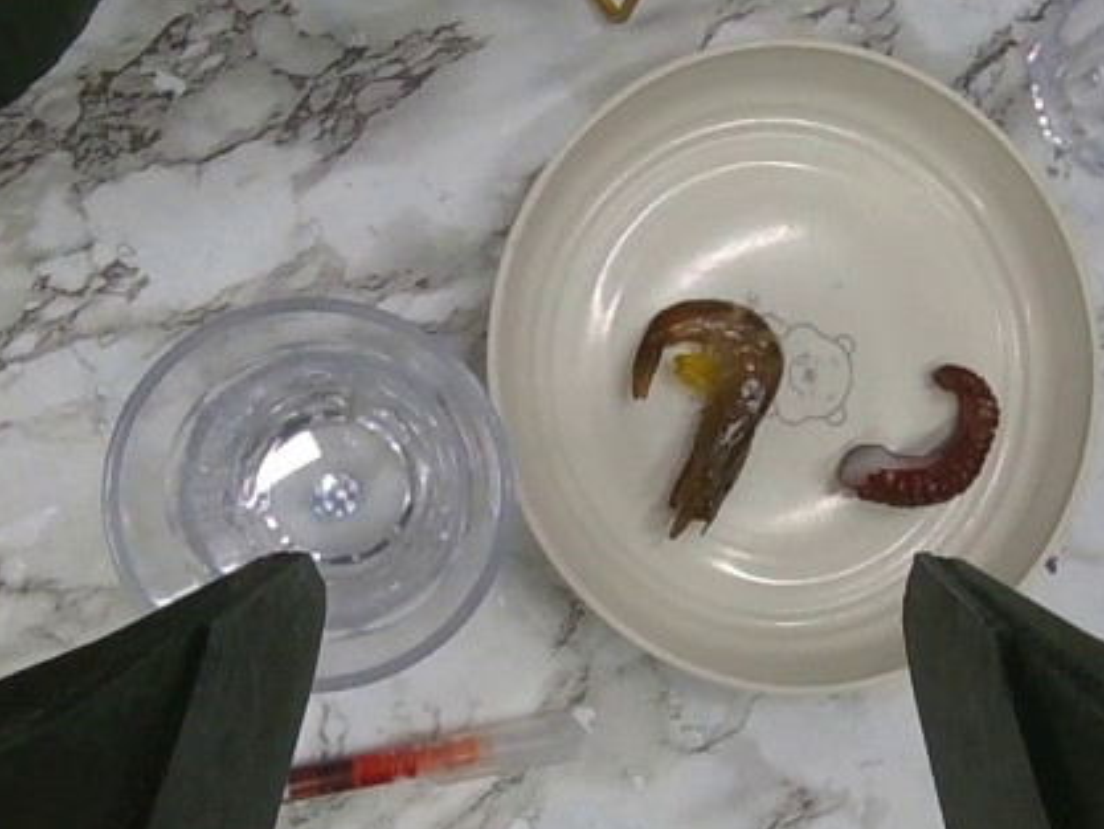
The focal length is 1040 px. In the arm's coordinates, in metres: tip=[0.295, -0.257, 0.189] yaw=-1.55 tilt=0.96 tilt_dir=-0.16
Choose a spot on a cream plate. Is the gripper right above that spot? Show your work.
Cream plate: pixel (811, 184)
Going straight down, the gripper lands at: (502, 549)
Offset right in the picture ≈ 0.099 m
Offset up in the picture ≈ 0.117 m
Picture right, in the arm's axes = (cos(yaw), sin(yaw)) = (cos(-1.55), sin(-1.55)) = (0.021, -1.000)
Picture up, in the arm's axes = (-sin(yaw), cos(yaw)) = (1.000, 0.021)
Move = offset right * picture right + offset up * picture up = 0.099 * (0.021, -1.000) + 0.117 * (1.000, 0.021) = (0.119, -0.097) m
Goal = tip + move = (0.295, -0.257) + (0.119, -0.097) = (0.414, -0.354) m
Length of the move = sqrt(0.119^2 + (-0.097)^2) = 0.154 m
Lined up (within 0.02 m)? 0.154 >= 0.02, so no
